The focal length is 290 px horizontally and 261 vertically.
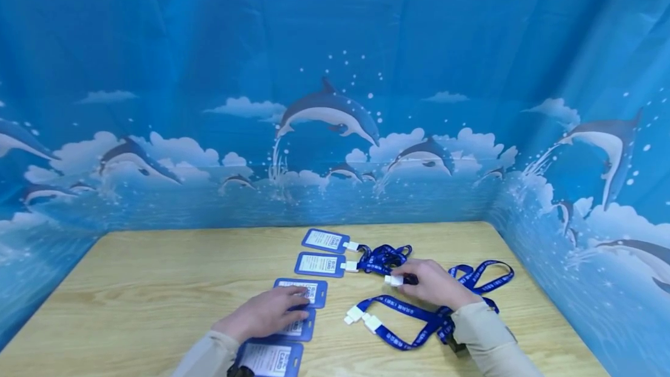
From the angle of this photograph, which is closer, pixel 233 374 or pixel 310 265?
pixel 233 374

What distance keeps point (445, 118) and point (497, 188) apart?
296mm

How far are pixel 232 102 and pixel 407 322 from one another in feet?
1.80

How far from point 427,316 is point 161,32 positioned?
0.69 m

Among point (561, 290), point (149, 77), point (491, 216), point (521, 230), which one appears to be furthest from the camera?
point (491, 216)

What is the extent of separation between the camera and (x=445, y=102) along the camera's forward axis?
0.53 metres

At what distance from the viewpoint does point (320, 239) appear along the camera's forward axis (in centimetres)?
72.2

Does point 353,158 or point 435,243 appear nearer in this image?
point 353,158

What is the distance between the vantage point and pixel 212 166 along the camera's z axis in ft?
1.96

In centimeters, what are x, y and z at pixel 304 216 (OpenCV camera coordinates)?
(-7.7, 8.0, 73.3)

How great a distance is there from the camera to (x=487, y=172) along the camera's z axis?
0.65 meters

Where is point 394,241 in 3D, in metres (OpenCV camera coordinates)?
(0.151, 0.148, 0.723)

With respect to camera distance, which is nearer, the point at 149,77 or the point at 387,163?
the point at 149,77

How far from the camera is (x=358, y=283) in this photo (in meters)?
0.62

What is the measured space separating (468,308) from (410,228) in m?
0.35

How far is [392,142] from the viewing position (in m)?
0.58

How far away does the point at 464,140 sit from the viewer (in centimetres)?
58.8

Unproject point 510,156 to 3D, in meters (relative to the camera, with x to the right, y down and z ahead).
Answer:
(0.403, -0.081, 0.635)

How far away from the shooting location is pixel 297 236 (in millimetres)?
735

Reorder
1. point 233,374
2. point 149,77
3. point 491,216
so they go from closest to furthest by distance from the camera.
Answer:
point 233,374 < point 149,77 < point 491,216

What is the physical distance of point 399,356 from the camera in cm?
48.7

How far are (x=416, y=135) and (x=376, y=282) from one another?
35.6 centimetres

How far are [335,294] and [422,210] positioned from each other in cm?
33.0
